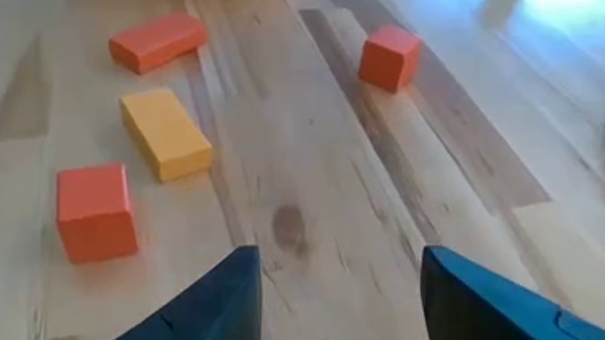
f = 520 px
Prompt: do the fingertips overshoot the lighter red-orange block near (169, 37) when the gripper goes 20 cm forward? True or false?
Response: false

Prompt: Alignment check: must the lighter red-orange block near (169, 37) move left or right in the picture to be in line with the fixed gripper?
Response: right

